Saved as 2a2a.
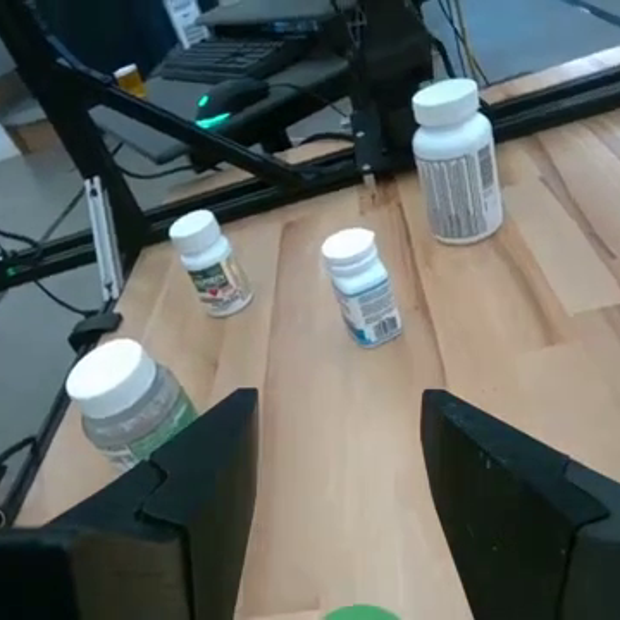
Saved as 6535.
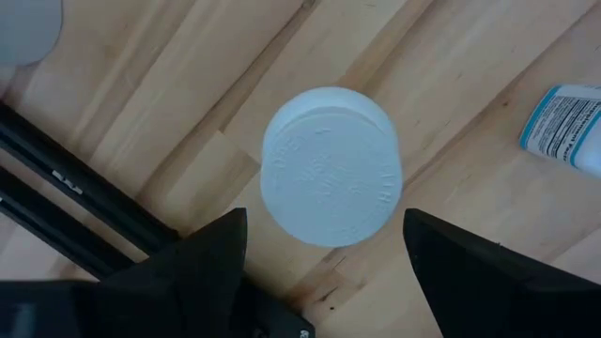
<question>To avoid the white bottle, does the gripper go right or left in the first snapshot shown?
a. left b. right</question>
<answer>a. left</answer>
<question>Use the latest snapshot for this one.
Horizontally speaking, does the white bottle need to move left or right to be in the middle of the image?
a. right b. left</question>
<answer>b. left</answer>
